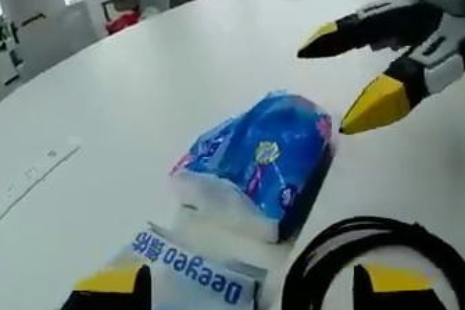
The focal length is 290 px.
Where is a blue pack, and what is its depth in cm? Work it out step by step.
Location: (244, 171)
Opposite edges: (201, 135), (306, 183)
Apparent size = √((306 - 201)² + (183 - 135)²) = 115 px
Actual size ≈ 8.9 cm
Depth = focal length · actual size / apparent size = 290 · 8.9 / 115 = 22.4 cm
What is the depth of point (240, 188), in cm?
20.2
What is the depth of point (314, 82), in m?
0.410
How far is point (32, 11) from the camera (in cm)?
373.3
